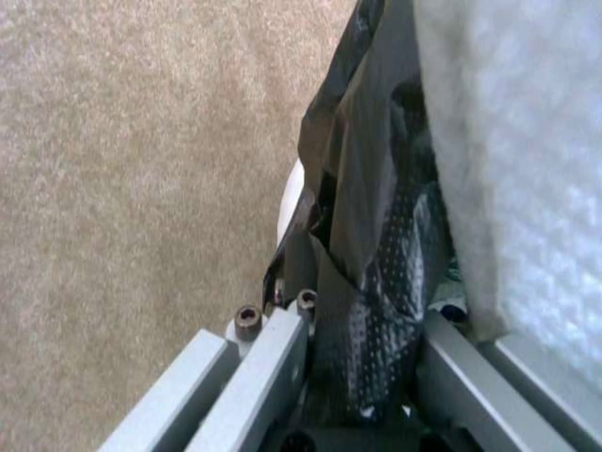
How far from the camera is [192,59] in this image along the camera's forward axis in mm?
400

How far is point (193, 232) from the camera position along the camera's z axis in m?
0.358

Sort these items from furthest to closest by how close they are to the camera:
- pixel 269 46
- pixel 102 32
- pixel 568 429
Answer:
1. pixel 269 46
2. pixel 102 32
3. pixel 568 429

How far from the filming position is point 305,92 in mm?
456

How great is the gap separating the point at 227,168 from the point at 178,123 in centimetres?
7.2

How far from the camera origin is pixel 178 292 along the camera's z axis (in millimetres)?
340

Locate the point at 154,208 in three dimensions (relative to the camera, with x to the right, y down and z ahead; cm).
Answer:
(-16.6, -1.4, 34.7)

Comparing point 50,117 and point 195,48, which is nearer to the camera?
point 50,117

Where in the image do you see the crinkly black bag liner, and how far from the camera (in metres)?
(364, 252), 0.073 metres

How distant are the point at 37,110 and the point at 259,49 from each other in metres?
0.271

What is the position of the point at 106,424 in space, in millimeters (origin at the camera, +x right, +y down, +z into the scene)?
(-189, 146, 295)

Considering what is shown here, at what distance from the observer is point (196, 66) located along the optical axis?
0.401 metres

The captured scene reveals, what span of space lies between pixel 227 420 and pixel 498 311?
7.1 centimetres

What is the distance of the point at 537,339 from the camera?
7.9cm

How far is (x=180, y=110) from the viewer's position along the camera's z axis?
0.380 meters

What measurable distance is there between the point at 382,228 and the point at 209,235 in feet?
1.049

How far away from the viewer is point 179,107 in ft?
1.249

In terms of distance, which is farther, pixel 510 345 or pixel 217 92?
pixel 217 92
